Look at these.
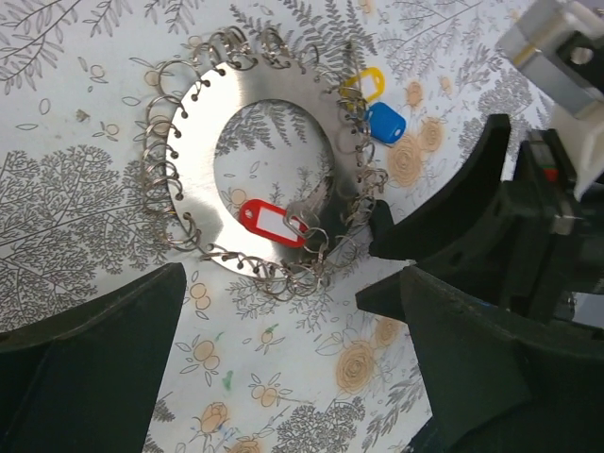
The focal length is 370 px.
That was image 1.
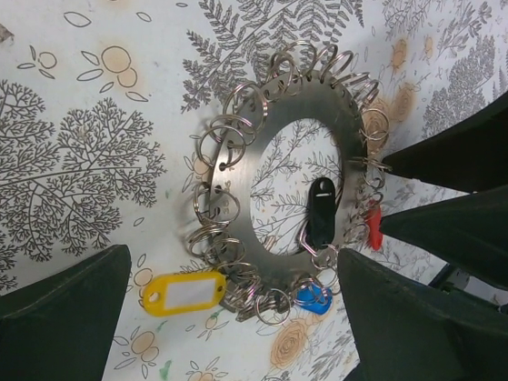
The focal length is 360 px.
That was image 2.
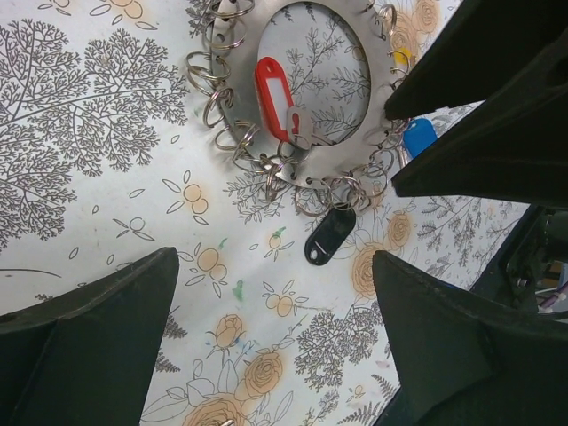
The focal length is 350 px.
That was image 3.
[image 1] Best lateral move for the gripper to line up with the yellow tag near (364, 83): right.
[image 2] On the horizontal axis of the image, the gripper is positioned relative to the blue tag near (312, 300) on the left.
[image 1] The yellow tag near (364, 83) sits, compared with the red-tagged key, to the right in the photo.
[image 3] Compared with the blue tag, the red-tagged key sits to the left in the photo.
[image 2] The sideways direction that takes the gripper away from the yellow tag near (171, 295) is right.
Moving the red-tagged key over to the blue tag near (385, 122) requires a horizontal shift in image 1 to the right.
